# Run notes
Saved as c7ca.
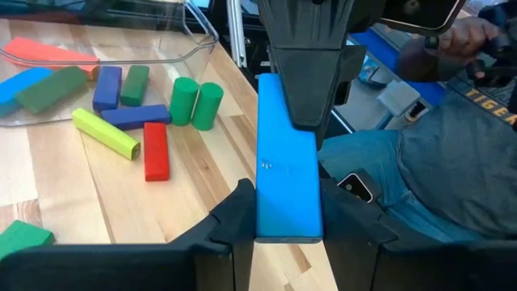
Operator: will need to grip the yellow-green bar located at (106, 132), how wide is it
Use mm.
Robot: 22mm
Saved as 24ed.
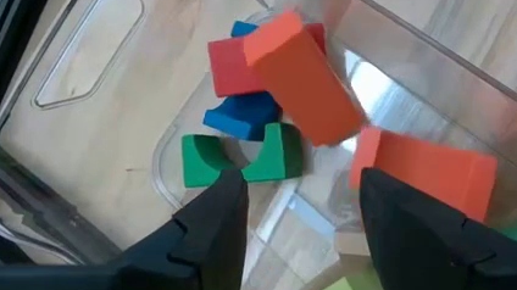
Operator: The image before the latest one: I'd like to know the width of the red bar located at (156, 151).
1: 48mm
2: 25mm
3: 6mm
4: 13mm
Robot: 2
